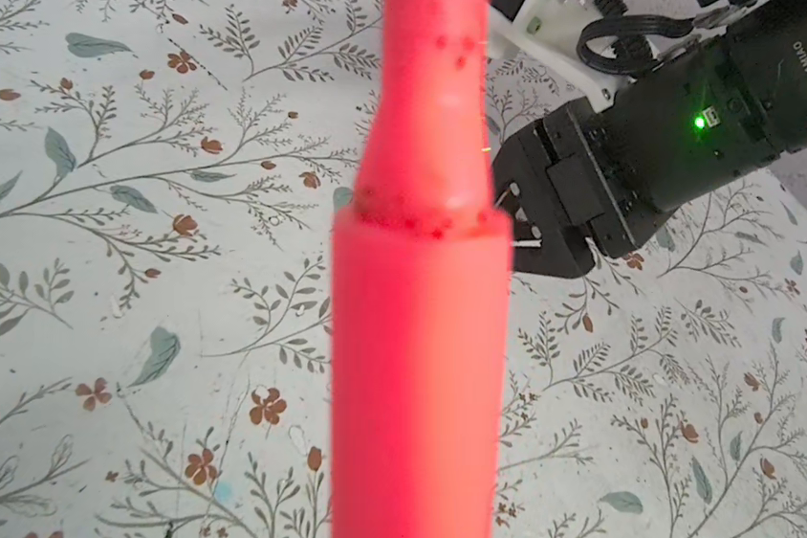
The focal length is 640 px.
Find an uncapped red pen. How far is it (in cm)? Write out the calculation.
Location: (423, 366)
Edges: (333, 330), (507, 332)
Size in pixels = √((507 - 333)² + (332 - 330)²) = 174 px
Real size ≈ 1.5 cm
Distance = focal length · real size / size in pixels = 640 · 1.5 / 174 = 5.5 cm
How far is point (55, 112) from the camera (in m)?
0.32
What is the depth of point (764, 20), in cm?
24.5
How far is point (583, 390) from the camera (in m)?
0.36
